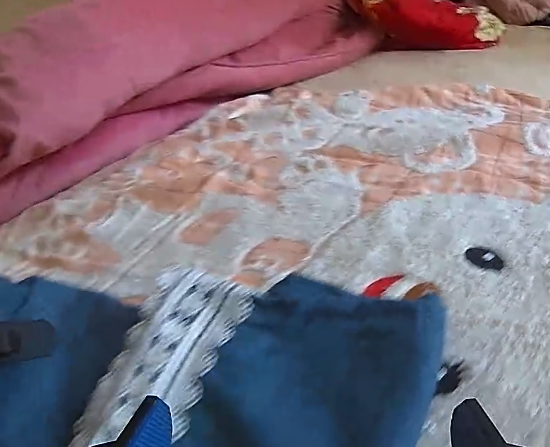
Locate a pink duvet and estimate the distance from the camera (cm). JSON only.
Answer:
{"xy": [131, 68], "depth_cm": 60.6}

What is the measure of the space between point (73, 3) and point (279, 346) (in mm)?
660

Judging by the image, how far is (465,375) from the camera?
199 mm

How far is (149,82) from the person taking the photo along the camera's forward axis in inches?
25.47

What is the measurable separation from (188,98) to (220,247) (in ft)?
1.618

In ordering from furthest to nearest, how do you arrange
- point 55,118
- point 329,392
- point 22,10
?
point 22,10
point 55,118
point 329,392

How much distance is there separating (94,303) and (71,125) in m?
0.377

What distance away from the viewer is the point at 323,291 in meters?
0.261

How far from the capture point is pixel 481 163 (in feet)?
1.294

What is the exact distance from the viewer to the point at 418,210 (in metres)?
0.347

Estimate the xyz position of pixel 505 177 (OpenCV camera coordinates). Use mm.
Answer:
(212, -49, 364)

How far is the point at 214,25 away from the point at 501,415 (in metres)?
0.741

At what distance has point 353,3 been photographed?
1.117m

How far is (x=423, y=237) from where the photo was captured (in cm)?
31.4

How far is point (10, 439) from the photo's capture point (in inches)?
8.35

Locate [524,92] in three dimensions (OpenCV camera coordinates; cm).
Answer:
(35.7, -20.7, 54.5)

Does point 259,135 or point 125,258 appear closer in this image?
point 125,258

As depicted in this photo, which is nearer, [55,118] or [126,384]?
[126,384]
